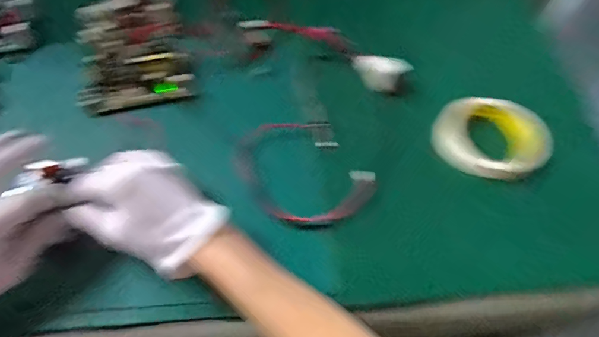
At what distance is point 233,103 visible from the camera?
0.49m

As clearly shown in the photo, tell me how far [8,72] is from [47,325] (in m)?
0.33

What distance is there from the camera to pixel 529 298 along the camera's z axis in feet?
1.38

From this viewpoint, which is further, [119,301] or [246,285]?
[119,301]

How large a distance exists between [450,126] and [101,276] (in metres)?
0.41

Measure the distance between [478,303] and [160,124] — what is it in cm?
39.0

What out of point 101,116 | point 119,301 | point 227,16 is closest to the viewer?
point 119,301

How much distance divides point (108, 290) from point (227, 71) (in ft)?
0.93

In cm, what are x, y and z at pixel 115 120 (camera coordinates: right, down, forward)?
(-22.6, -5.8, 48.4)

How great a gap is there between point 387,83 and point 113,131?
0.33 m

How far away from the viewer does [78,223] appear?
355 mm

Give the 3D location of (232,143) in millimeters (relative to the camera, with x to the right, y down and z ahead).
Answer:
(-81, -29, 477)

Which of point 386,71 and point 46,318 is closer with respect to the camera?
point 46,318

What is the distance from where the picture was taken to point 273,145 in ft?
1.57

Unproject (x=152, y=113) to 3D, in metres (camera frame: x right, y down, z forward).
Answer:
(-0.180, -0.066, 0.486)

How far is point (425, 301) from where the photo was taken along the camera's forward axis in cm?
41.0

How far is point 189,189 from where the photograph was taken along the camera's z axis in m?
0.39

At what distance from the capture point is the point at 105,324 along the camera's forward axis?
1.211 ft

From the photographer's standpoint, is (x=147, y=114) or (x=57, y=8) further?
(x=57, y=8)

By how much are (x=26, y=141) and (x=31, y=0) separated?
316 mm

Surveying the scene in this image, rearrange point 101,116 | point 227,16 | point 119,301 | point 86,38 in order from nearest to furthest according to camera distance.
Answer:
point 119,301 → point 101,116 → point 86,38 → point 227,16

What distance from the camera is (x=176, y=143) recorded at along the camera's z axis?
47.4 cm

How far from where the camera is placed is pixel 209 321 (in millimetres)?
381
